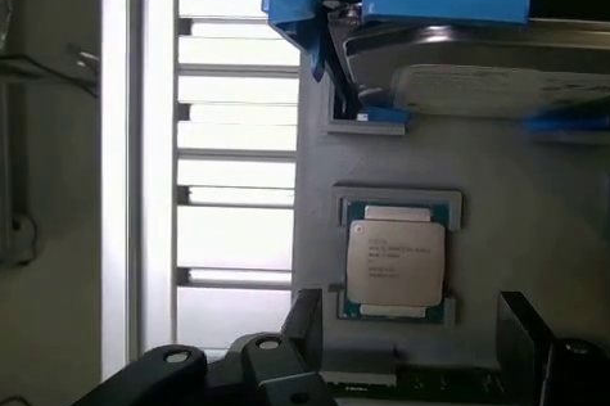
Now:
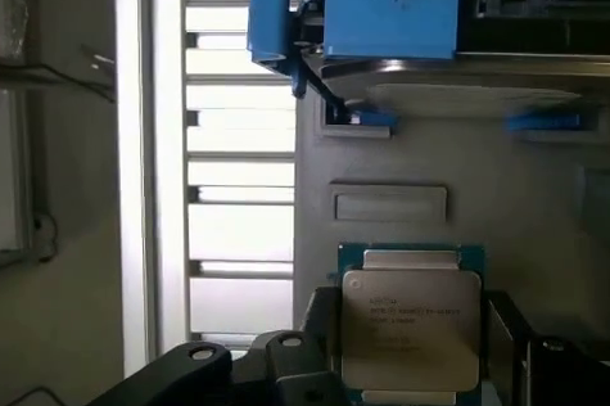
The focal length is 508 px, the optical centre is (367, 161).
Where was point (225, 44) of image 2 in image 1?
[221, 32]
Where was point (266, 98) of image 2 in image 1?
[265, 92]
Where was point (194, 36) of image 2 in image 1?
[188, 22]
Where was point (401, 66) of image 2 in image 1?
[449, 36]
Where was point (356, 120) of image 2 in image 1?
[363, 117]
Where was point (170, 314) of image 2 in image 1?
[154, 323]
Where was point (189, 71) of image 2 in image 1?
[181, 60]
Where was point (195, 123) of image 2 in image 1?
[187, 118]
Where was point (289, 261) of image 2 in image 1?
[287, 270]
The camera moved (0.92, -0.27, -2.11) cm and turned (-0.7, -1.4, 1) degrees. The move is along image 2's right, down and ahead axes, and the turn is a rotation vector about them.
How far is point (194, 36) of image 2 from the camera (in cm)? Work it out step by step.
Same point in image 1: (188, 22)
Lens distortion: small
With the camera's turn undone = (188, 22) rotated by (0.7, 1.4, -1) degrees = (199, 20)
Disparity in y = 20 - 36 = -16 px
Pixels from centre = 20 - 161 = -141 px
Depth = (focal length * move down - pixels from centre * move ahead) / disparity = (508 * (-0.27) - (-141) * (-2.11)) / (-16) = (-137.16 - 297.51) / (-16) = -434.67 / (-16) = 27.2 cm
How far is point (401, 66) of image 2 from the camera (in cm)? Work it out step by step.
Same point in image 1: (449, 36)
Lens distortion: small
With the camera's turn undone = (449, 36) rotated by (0.7, 1.4, -1) degrees = (460, 27)
Disparity in x = 460 - 401 = 59 px
Pixels from centre = 460 - 367 = 93 px
Depth = (focal length * move right - pixels from centre * move ahead) / disparity = (508 * 0.92 - 93 * (-2.11)) / 59 = (467.36 - (-196.23)) / 59 = 663.59 / 59 = 11.2 cm
